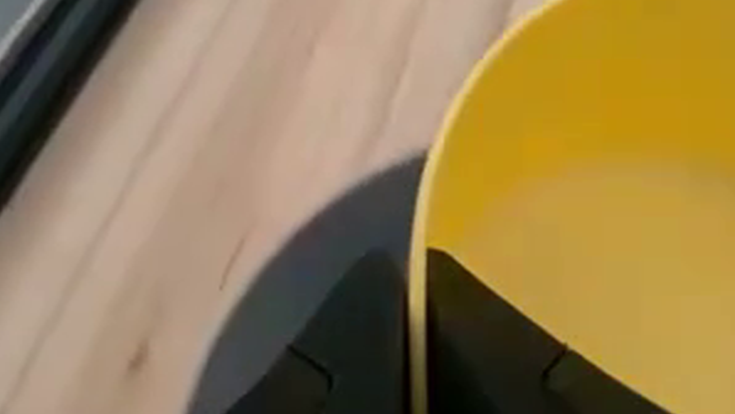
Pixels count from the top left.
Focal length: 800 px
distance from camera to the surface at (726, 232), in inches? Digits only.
6.1
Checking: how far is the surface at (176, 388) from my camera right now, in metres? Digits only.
0.173
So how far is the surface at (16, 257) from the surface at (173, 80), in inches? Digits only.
2.4
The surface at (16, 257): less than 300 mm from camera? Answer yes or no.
yes
